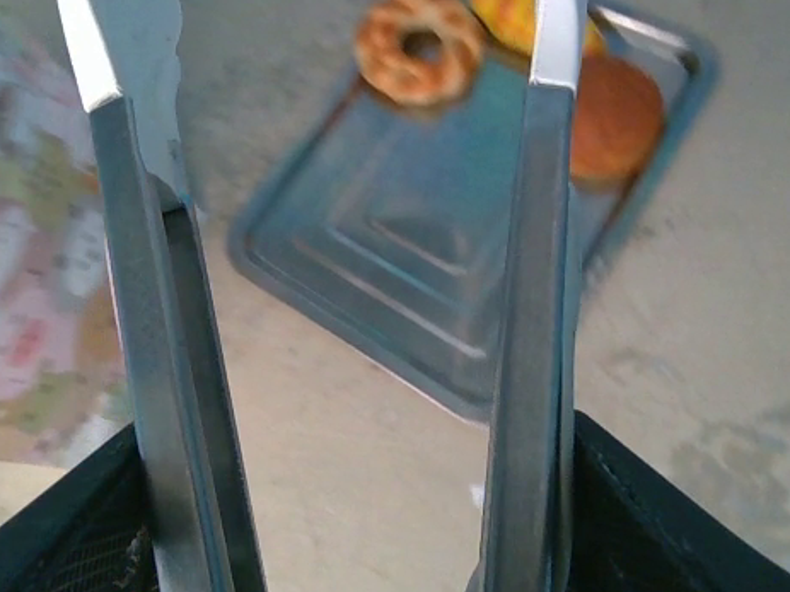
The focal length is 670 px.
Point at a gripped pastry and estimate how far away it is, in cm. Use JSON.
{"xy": [415, 9], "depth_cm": 55.1}
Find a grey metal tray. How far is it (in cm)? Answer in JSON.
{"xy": [377, 229], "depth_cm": 51.6}
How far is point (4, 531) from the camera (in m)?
0.063
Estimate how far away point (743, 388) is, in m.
0.428
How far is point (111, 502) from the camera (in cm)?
7.2
